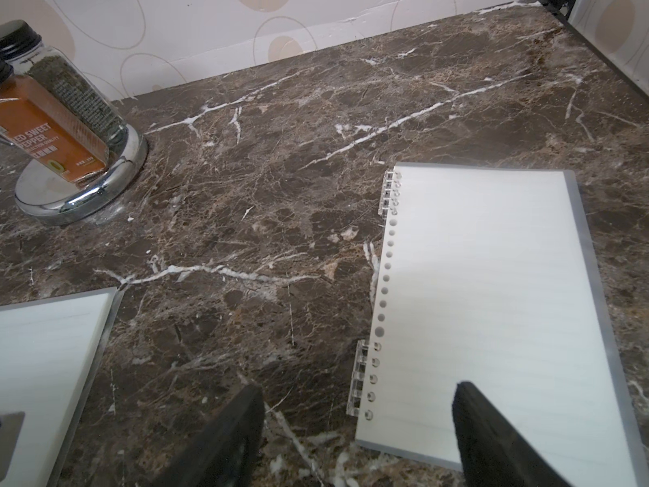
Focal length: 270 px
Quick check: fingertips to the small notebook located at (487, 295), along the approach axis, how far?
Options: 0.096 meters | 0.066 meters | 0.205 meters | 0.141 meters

0.096 meters

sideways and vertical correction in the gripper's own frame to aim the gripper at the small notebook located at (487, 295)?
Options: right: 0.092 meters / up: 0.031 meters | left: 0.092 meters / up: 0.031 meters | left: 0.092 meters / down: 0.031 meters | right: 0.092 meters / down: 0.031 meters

right: 0.092 meters / down: 0.031 meters

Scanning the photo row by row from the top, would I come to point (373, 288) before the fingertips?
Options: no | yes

yes

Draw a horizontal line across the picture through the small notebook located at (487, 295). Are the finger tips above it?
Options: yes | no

no

